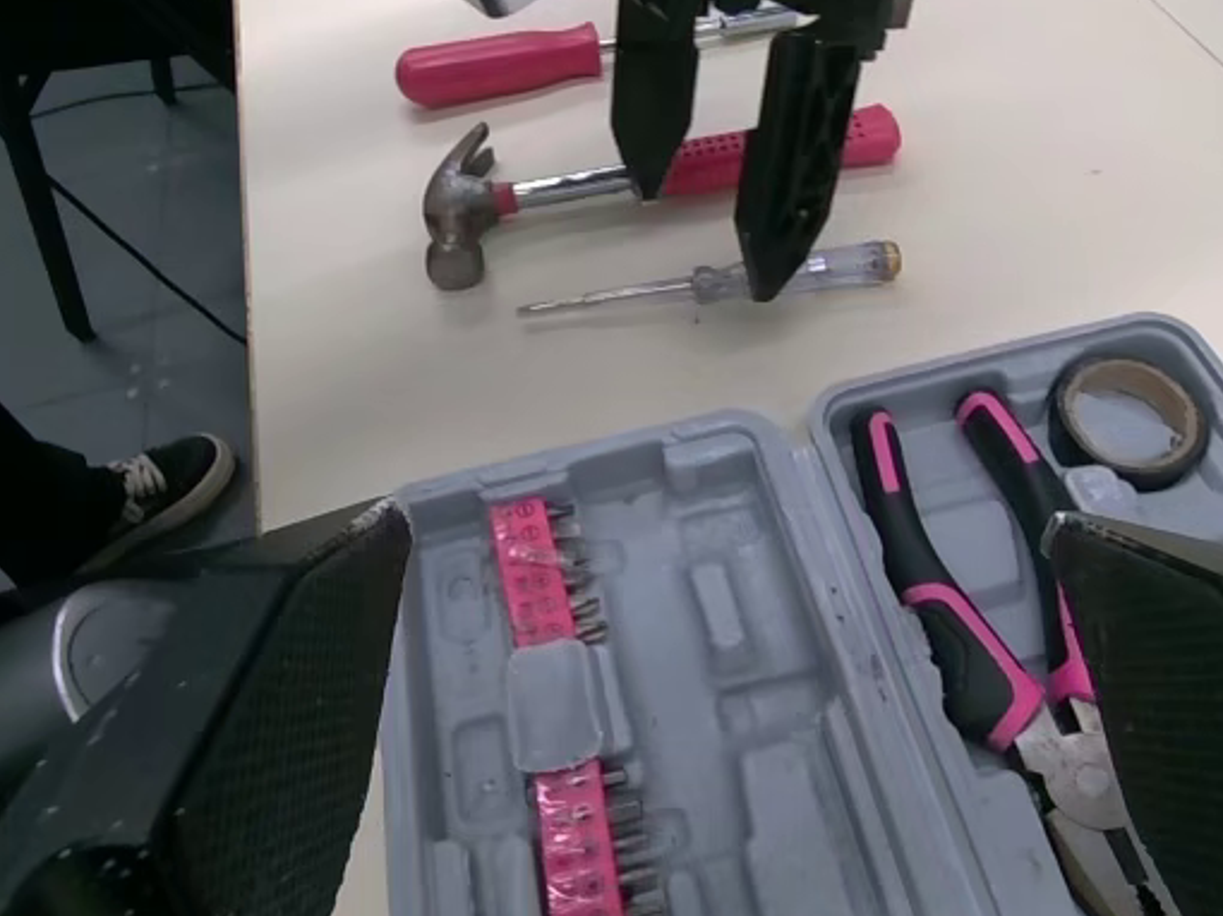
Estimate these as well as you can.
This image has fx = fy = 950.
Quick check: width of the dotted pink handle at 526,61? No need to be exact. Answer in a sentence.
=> To grasp the dotted pink handle at 526,61, the gripper must open about 2 cm.
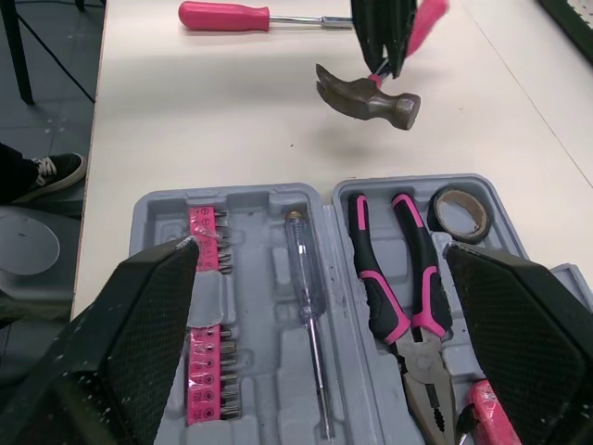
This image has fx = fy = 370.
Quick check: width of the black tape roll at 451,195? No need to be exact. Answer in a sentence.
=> To grasp the black tape roll at 451,195, the gripper must open about 4 cm.
